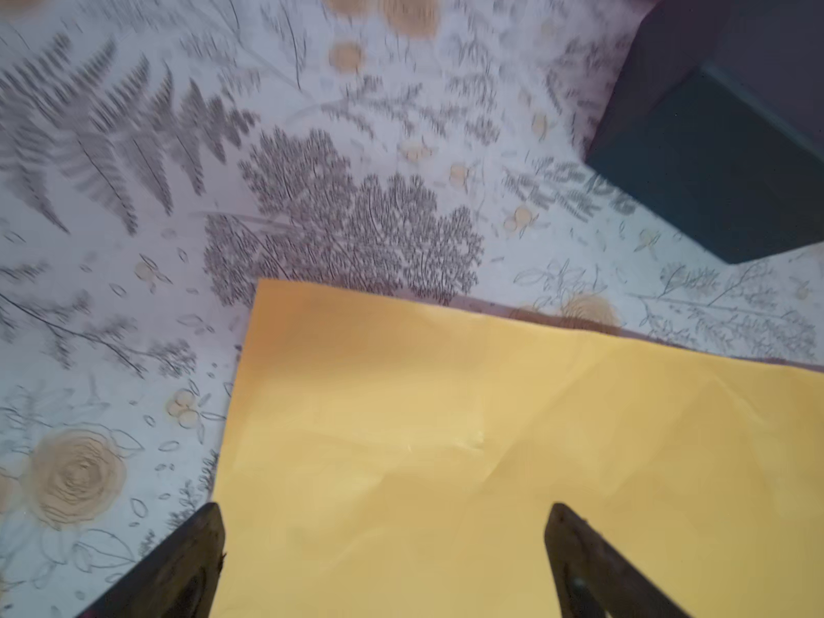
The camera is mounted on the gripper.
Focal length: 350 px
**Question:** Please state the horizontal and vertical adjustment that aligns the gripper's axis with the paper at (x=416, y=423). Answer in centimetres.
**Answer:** right by 1.5 cm / down by 4.0 cm

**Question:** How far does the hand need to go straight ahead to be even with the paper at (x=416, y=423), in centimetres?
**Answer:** approximately 7.8 cm

